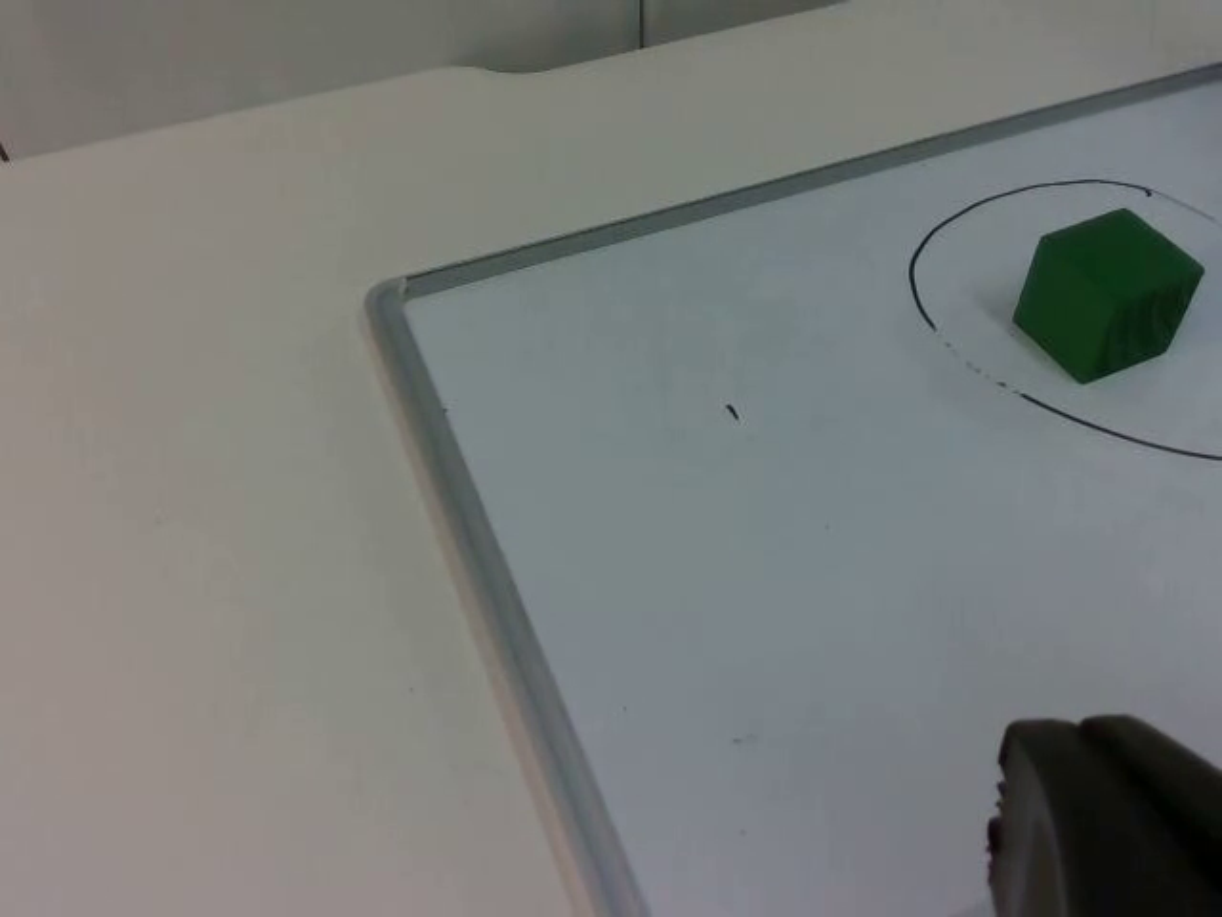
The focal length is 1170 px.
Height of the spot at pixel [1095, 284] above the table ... 5.1 centimetres
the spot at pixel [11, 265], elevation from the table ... 0.0 centimetres
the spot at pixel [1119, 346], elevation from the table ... 2.2 centimetres
